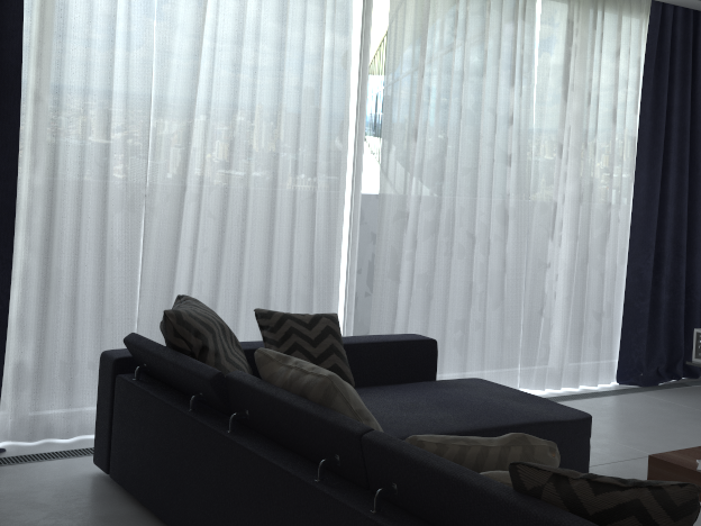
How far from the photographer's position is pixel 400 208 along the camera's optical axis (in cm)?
544

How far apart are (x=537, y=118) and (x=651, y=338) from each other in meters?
1.84

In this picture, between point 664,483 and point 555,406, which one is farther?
point 555,406

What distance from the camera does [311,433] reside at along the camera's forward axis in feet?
9.55

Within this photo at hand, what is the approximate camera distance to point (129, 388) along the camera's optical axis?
3903 mm

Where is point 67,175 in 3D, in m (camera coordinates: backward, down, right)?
(-4.55, -0.40, -1.28)

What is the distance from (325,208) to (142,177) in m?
1.02

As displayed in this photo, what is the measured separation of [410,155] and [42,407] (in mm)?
2244

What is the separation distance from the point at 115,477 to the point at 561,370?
124 inches

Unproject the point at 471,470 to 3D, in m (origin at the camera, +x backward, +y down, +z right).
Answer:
(-2.37, 0.48, 0.28)

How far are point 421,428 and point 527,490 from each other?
5.67ft

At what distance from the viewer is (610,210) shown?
6.30 metres

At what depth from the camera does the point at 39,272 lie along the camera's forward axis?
14.7 feet

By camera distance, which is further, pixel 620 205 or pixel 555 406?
pixel 620 205

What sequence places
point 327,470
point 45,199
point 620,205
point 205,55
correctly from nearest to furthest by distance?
1. point 327,470
2. point 45,199
3. point 205,55
4. point 620,205

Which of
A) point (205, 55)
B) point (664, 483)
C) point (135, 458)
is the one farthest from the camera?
point (205, 55)

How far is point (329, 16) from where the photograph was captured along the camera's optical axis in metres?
5.14

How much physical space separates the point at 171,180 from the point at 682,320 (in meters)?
3.78

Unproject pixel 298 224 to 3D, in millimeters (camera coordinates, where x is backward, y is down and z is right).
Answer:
(-5219, -205, -272)

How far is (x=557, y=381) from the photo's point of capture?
20.5 ft

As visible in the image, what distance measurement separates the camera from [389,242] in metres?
5.47

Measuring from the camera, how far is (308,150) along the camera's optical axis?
5165mm

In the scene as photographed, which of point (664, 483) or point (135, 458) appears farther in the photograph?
point (135, 458)
